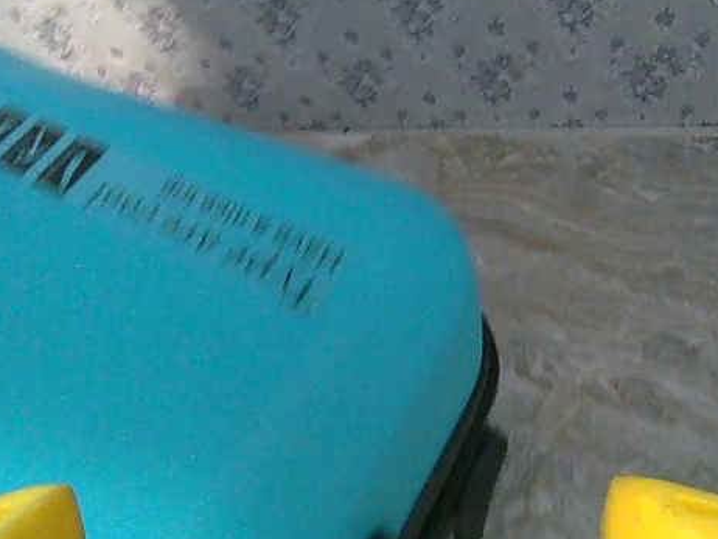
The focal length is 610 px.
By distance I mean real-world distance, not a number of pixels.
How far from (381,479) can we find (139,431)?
0.249 feet

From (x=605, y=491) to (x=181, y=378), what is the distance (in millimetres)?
262

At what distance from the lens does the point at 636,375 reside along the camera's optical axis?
1.217 ft

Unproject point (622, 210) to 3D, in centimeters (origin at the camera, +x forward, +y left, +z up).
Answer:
(44.4, -18.9, 4.2)

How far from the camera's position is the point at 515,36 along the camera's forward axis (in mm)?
469

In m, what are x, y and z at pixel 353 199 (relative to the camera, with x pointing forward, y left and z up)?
(0.216, 0.002, 0.025)

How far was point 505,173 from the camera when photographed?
487 mm

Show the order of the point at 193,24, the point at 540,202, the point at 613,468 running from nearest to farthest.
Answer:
1. the point at 613,468
2. the point at 540,202
3. the point at 193,24

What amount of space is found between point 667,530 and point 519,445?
29.6cm

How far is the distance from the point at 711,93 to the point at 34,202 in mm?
476

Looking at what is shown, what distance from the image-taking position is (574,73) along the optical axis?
484mm

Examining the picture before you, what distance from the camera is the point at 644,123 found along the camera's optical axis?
0.498 meters

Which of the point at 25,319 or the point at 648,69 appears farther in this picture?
the point at 648,69

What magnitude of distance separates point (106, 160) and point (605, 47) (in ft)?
1.249

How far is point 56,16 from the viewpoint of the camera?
0.546 meters

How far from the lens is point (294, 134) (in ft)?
1.895

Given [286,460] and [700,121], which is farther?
[700,121]

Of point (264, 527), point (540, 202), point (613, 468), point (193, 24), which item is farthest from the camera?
point (193, 24)

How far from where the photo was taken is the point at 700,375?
1.193 feet

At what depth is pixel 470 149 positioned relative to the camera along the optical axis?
509 mm

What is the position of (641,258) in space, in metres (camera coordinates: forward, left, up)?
(0.418, -0.191, 0.007)

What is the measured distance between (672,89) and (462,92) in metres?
0.160

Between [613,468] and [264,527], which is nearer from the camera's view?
[264,527]
